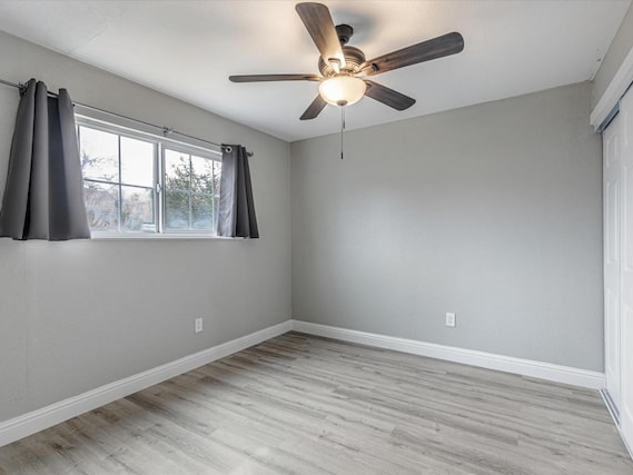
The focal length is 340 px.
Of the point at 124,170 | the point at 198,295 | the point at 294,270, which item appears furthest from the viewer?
the point at 294,270

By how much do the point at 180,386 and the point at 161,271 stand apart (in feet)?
2.99

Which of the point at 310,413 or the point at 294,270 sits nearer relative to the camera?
the point at 310,413

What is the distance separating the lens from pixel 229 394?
8.26ft

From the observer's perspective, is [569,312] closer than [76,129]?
No

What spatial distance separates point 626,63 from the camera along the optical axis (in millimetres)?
1697

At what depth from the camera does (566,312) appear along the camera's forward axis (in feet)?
8.86

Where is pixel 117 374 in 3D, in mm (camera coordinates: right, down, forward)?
(-1446, 992, 2434)

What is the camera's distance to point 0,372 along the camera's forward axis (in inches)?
73.9

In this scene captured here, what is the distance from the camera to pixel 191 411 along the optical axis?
2.27 m

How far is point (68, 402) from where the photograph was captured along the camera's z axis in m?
2.15

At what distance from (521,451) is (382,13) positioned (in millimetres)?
2464

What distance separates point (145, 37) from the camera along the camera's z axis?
1989mm

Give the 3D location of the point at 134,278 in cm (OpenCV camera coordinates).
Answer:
(-138, 31, 253)

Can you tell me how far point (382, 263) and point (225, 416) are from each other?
6.76 feet

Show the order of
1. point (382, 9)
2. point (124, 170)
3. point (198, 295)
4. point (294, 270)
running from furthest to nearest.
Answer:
1. point (294, 270)
2. point (198, 295)
3. point (124, 170)
4. point (382, 9)

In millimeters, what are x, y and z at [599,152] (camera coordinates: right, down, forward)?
(2106, -631, 2571)

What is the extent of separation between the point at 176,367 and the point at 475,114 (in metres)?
3.40

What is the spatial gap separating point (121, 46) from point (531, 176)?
3.14 m

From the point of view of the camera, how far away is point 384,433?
2034mm

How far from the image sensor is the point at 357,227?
12.1 ft

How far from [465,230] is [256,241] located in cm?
209

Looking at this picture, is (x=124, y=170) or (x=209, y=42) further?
(x=124, y=170)
